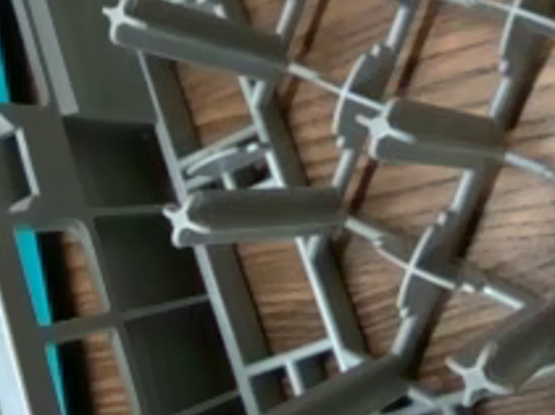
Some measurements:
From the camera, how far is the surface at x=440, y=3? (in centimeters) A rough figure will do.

Around 26 cm

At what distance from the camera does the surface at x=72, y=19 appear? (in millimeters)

Around 270 mm

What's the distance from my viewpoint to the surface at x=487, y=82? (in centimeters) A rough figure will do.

Around 25 cm

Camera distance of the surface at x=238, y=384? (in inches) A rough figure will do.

Around 11 in

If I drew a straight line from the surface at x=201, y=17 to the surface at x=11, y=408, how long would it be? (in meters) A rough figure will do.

Around 0.11 m

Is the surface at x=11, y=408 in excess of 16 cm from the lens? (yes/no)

Yes

